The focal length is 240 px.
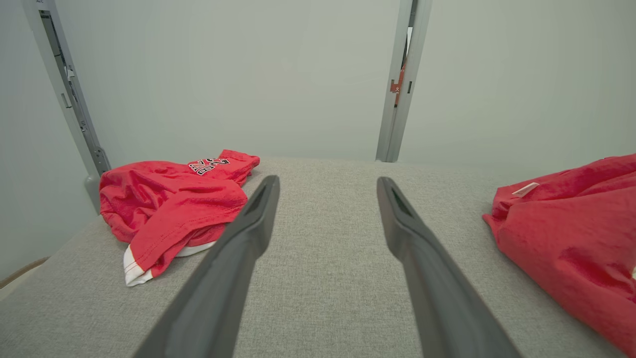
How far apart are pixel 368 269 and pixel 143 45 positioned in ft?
2.770

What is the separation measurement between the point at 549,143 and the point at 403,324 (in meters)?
0.930

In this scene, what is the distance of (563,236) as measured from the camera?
0.217 metres

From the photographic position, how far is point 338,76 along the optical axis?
2.319 ft

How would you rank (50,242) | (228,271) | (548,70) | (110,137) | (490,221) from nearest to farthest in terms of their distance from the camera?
1. (228,271)
2. (490,221)
3. (50,242)
4. (548,70)
5. (110,137)

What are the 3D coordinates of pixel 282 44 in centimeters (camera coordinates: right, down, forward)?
(-9.9, -35.2, 67.2)

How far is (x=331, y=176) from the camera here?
1.409 ft

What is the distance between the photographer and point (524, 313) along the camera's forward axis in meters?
0.217

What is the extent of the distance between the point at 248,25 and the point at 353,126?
0.413m

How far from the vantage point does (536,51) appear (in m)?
0.655

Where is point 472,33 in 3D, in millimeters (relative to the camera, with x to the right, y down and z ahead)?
(420, -375, 641)

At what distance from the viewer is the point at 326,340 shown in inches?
7.75

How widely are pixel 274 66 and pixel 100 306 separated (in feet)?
2.145

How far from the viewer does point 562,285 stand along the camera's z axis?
0.687 ft

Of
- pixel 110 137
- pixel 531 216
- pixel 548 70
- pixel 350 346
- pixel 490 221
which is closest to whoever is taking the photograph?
pixel 350 346

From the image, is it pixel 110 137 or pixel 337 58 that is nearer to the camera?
pixel 337 58

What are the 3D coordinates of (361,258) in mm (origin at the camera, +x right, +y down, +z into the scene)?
(49, 97, 267)

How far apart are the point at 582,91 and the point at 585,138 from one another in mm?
174

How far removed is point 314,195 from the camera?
368 mm

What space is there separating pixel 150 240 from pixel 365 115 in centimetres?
65.2

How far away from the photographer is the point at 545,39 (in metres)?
0.639

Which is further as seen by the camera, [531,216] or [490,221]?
[490,221]
